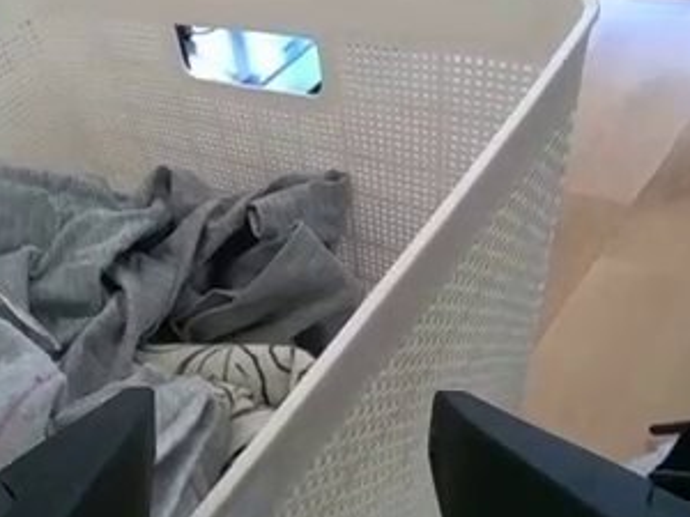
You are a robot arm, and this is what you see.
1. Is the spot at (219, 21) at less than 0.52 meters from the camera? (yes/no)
yes
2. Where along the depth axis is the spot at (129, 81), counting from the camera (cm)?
36.1 centimeters
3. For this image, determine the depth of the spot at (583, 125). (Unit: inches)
22.3 inches
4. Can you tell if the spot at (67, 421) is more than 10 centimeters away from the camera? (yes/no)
yes
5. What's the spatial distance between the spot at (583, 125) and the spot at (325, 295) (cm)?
33.0 centimeters
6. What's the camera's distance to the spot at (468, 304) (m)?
0.210 meters
